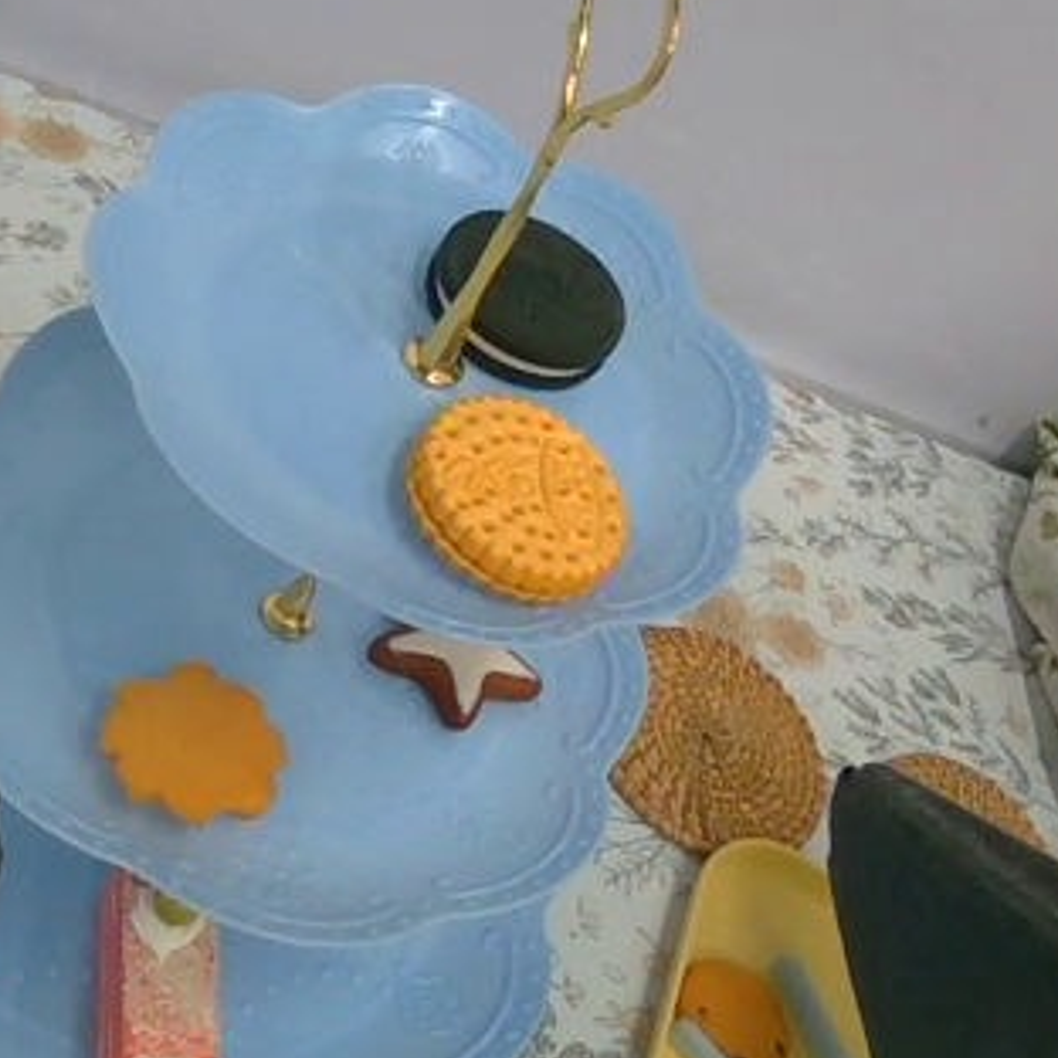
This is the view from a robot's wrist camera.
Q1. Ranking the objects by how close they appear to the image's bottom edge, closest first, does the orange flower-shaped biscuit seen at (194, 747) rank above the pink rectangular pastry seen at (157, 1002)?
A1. no

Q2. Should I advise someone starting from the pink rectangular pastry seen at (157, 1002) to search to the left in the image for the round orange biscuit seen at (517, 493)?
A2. no

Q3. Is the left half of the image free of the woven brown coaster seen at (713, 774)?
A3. yes

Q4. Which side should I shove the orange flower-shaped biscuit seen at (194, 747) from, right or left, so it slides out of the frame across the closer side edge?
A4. right

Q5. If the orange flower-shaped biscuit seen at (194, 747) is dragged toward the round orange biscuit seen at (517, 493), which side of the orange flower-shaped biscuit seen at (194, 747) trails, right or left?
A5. left

